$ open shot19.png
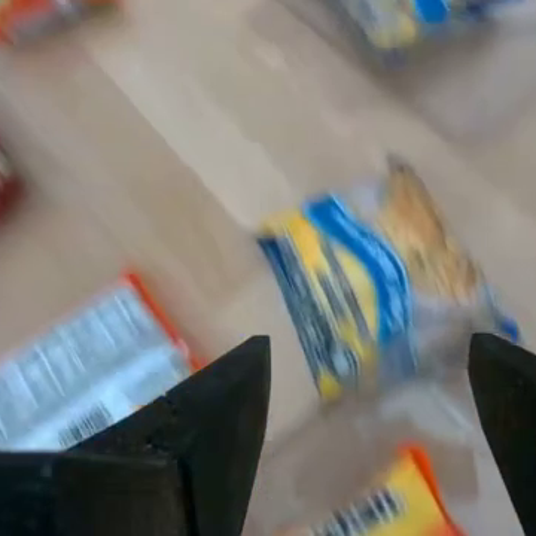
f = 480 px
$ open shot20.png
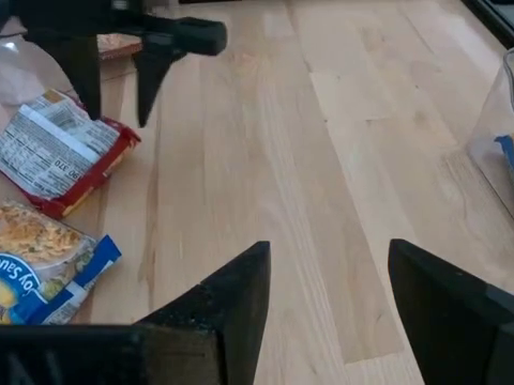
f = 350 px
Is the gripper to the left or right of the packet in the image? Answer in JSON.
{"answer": "right"}
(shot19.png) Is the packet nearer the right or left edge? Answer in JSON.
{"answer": "right"}
